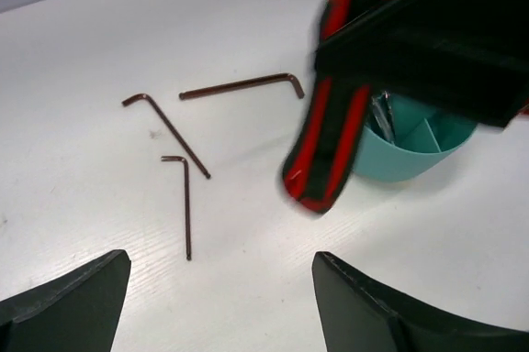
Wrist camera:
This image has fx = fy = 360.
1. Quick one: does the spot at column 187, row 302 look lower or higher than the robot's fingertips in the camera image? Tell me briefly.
The spot at column 187, row 302 is lower in the camera image.
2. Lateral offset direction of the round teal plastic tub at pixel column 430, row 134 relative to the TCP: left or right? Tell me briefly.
Right, I think.
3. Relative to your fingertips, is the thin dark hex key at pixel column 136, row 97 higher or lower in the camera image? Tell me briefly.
The thin dark hex key at pixel column 136, row 97 is higher in the camera image.
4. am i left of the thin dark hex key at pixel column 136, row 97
no
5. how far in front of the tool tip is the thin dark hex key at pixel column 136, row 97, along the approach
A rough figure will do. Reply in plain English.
The thin dark hex key at pixel column 136, row 97: 317 millimetres.
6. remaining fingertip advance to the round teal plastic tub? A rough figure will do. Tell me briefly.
The round teal plastic tub is 214 millimetres ahead.
